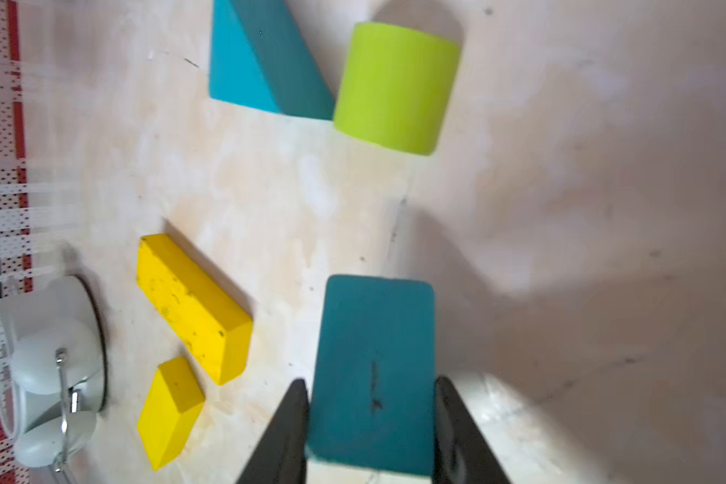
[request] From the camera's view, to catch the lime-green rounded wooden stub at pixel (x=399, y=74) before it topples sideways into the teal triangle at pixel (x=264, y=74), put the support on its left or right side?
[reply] Left
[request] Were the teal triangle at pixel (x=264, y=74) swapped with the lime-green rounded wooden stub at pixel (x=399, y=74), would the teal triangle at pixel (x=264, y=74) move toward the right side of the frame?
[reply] Yes
